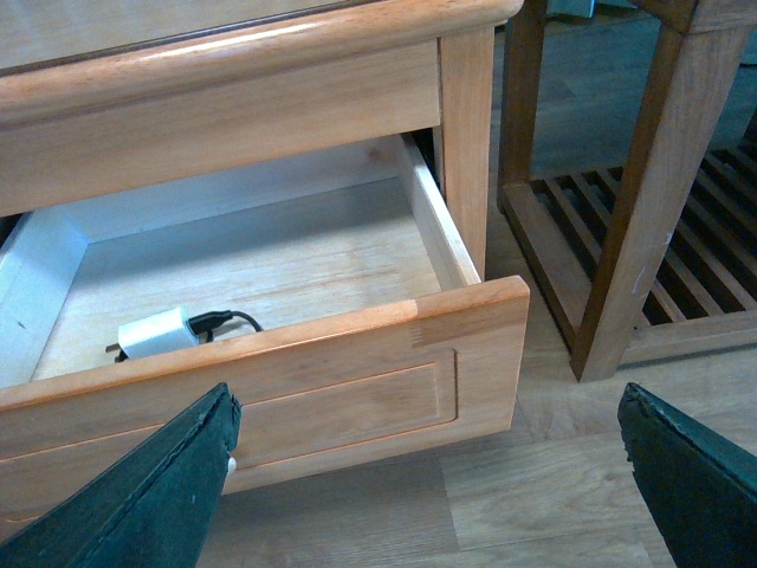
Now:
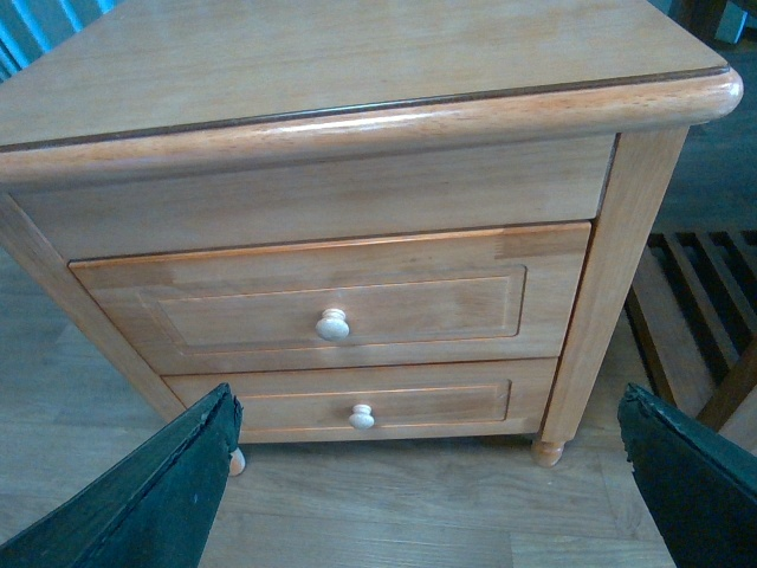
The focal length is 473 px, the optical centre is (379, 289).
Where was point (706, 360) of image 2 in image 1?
[590, 278]
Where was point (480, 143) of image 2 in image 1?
[320, 57]
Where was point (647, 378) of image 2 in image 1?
[545, 304]
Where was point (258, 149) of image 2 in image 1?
[116, 80]
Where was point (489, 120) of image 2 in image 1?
[321, 32]
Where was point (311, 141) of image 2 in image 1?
[165, 67]
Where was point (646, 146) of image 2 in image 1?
[464, 50]
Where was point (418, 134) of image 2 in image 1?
[261, 51]
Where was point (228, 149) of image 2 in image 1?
[86, 82]
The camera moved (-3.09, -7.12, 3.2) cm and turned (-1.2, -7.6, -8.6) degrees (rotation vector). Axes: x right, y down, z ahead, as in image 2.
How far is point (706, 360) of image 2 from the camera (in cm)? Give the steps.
In image 1: (590, 278)
Lens distortion: small
Without the rotation = (590, 278) rotated by (1.2, 7.6, 8.6) degrees = (670, 306)
Parallax in y = 306 - 360 = -54 px
Pixels from centre = 306 - 289 = 17 px
Depth = (focal length · move down - pixels from centre · move ahead) / parallax = (473 · (-7.12) - 17 · 3.2) / (-54) = (-3367.76 - 54.4) / (-54) = -3422.16 / (-54) = 63.4 cm
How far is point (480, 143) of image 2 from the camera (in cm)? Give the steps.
In image 1: (320, 57)
Lens distortion: small
Without the rotation = (320, 57) rotated by (1.2, 7.6, 8.6) degrees = (419, 44)
Parallax in y = 44 - 143 = -99 px
Pixels from centre = 44 - 289 = -245 px
Depth = (focal length · move down - pixels from centre · move ahead) / parallax = (473 · (-7.12) - (-245) · 3.2) / (-99) = (-3367.76 - (-784)) / (-99) = -2583.76 / (-99) = 26.1 cm
